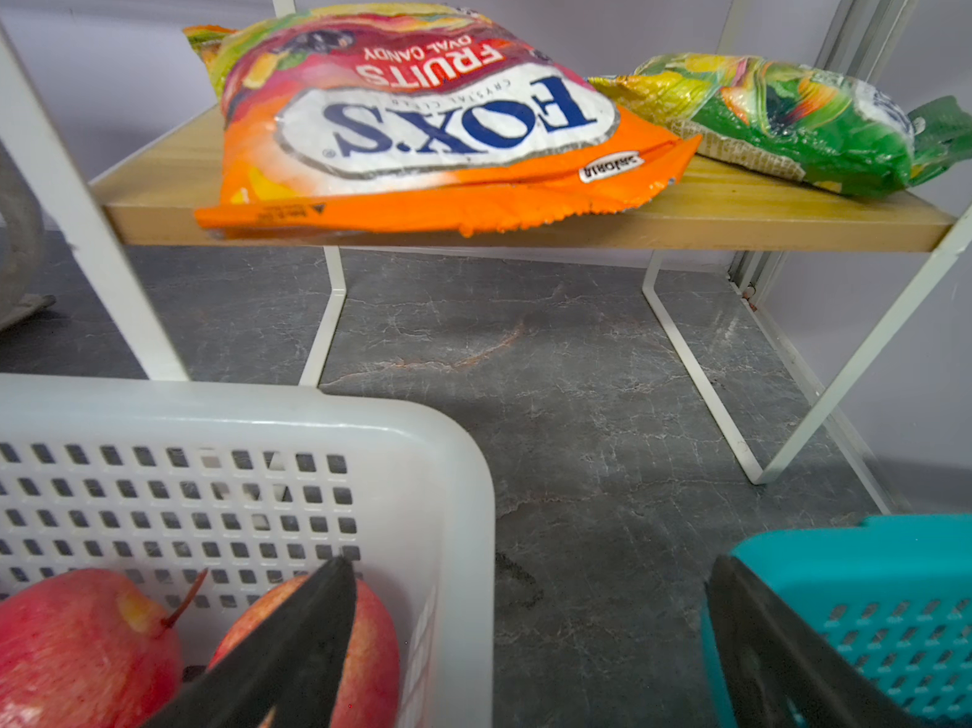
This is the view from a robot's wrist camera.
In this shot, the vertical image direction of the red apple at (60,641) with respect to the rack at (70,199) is down.
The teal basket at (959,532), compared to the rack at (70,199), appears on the right side in the image.
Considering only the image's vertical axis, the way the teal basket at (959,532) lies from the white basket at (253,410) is down.
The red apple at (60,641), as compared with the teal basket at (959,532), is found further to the left in the image.
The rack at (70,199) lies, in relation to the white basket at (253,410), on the left side of it in the image.
